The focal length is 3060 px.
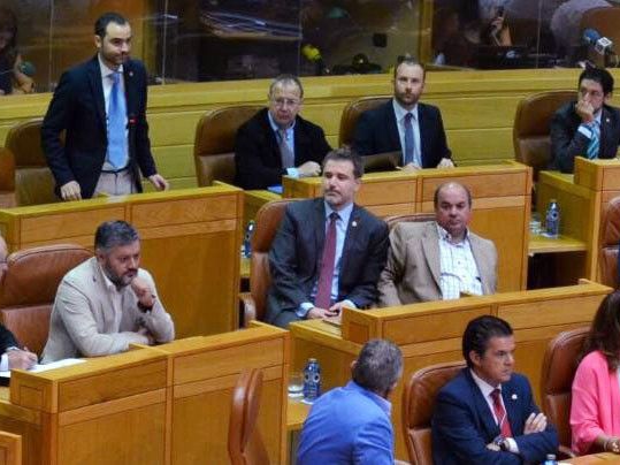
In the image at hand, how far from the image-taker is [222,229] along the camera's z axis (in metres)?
12.8

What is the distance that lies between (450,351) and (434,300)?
68 cm

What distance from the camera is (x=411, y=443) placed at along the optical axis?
9.47m

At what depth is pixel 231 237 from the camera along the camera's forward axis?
42.4 ft

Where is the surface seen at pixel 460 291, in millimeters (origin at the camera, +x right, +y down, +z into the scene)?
(586, 231, 11928)

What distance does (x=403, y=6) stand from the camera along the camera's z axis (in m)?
18.0

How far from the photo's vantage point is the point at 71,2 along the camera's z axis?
1559 cm

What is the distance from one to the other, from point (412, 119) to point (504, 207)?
0.91 metres

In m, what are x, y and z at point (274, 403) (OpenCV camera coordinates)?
(-0.12, 0.56, 10.09)

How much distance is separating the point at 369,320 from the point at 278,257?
1.40 metres

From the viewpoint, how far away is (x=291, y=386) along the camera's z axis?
1083cm

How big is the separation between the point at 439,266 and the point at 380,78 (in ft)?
16.0

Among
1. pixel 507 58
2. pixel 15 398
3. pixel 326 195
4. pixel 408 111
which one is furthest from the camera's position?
pixel 507 58

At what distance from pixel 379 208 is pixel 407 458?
2.64 m

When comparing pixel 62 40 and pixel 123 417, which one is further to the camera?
pixel 62 40

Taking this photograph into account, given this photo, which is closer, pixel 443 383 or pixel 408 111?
pixel 443 383

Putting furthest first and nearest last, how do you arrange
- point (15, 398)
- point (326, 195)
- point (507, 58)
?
1. point (507, 58)
2. point (326, 195)
3. point (15, 398)

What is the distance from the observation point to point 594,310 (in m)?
11.5

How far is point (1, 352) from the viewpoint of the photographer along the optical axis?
988 cm

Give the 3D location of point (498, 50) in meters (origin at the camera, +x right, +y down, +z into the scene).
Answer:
(1.11, -1.08, 18.10)

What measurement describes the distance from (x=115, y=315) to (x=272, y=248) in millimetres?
1605

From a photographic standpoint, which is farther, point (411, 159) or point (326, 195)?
point (411, 159)

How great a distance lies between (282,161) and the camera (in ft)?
46.5
